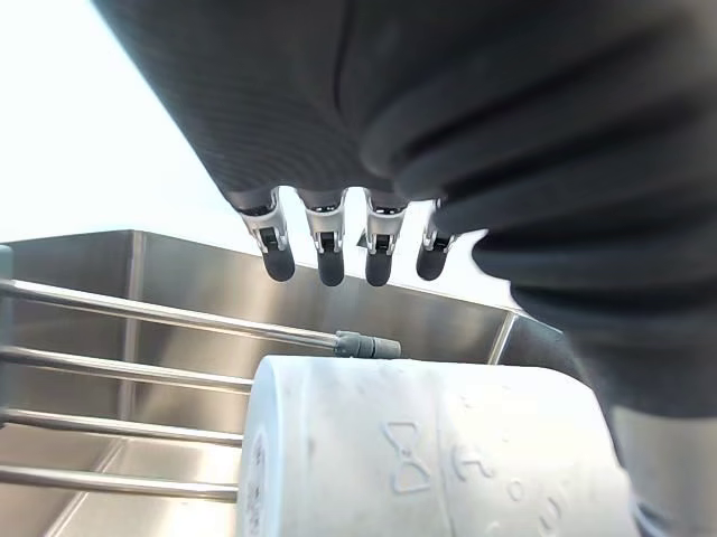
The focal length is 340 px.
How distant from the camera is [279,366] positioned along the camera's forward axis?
0.297 feet

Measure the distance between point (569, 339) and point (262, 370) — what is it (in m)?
0.080

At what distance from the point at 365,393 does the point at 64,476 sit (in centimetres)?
16.3

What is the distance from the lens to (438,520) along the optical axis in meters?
0.076

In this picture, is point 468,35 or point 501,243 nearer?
point 468,35

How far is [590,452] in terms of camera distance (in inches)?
3.69

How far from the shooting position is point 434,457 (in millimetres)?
81

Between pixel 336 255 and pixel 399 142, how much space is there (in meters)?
0.108

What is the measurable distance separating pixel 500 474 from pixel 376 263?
0.113 m

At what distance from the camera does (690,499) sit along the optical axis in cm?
6.9

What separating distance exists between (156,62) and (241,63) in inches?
0.61

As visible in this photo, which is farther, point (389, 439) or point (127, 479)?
point (127, 479)

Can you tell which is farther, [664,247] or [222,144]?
[222,144]

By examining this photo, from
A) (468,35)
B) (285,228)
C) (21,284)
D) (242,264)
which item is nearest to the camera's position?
(468,35)

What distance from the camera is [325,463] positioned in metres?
0.072

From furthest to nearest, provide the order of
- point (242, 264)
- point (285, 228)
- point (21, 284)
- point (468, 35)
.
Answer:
1. point (242, 264)
2. point (21, 284)
3. point (285, 228)
4. point (468, 35)

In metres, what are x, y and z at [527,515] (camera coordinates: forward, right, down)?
(0.082, 0.038, 0.057)

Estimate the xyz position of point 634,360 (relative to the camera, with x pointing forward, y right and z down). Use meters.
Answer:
(0.064, 0.050, 0.016)

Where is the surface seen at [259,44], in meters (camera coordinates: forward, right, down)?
(0.053, -0.017, -0.036)

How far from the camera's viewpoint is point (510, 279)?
0.246 ft

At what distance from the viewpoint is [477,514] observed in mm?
79

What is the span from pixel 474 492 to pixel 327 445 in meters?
0.038

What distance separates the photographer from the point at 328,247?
160mm
